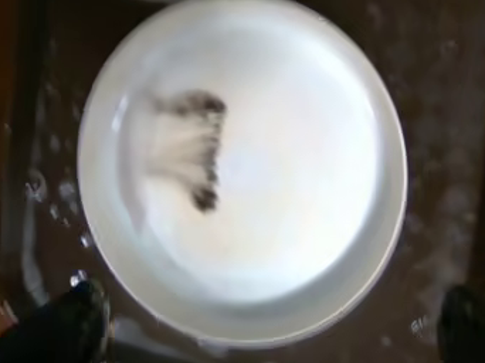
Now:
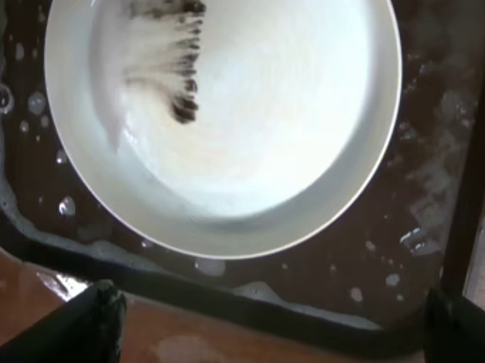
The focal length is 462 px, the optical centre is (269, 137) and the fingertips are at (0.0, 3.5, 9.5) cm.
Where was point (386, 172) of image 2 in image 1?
[396, 260]
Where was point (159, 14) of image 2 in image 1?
[183, 111]
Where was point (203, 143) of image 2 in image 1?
[222, 232]
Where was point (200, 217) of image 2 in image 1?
[218, 301]
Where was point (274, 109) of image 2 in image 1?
[289, 201]
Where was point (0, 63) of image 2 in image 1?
[36, 151]
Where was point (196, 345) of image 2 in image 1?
out of view
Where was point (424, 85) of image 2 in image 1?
[428, 181]
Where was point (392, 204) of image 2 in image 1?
[403, 295]
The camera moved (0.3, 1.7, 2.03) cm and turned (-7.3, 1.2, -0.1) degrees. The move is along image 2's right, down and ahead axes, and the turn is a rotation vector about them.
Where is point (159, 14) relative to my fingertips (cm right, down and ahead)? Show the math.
Same point in image 1: (183, 111)
Lens distortion: small
With the camera's turn undone = (183, 111) rotated by (7.3, -1.2, 0.1) degrees = (172, 51)
Shift in y = 51 - 14 = 37 px
Pixels from centre = 51 - 137 = -86 px
Depth = (focal length · move down - pixels from centre · move ahead) / shift = (462 · 1.7 - (-86) · 2.03) / 37 = (785.4 - (-174.58)) / 37 = 959.98 / 37 = 25.9 cm
Right of the camera = (x - centre x) · depth / focal length = (159 - 269) · 25.9 / 462 = -6.2 cm
Down from the camera = (y - centre y) · depth / focal length = (14 - 137) · 25.9 / 462 = -6.9 cm
Offset = (right, down, depth) - fingertips = (-6.2, -6.9, 25.9) - (0.0, 3.5, 9.5) = (-6.2, -10.4, 16.4) cm
Is that point where the fingertips would close? no
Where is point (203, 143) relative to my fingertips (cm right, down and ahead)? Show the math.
Same point in image 1: (222, 232)
Lens distortion: small
With the camera's turn undone = (222, 232) rotated by (7.3, -1.2, 0.1) degrees = (213, 172)
Shift in y = 172 - 143 = 29 px
Pixels from centre = 172 - 137 = 35 px
Depth = (focal length · move down - pixels from centre · move ahead) / shift = (462 · 1.7 - 35 · 2.03) / 29 = (785.4 - 71.05) / 29 = 714.35 / 29 = 24.6 cm
Right of the camera = (x - centre x) · depth / focal length = (203 - 269) · 24.6 / 462 = -3.5 cm
Down from the camera = (y - centre y) · depth / focal length = (143 - 137) · 24.6 / 462 = 0.3 cm
Offset = (right, down, depth) - fingertips = (-3.5, 0.3, 24.6) - (0.0, 3.5, 9.5) = (-3.5, -3.2, 15.1) cm
Is that point where the fingertips would close? no
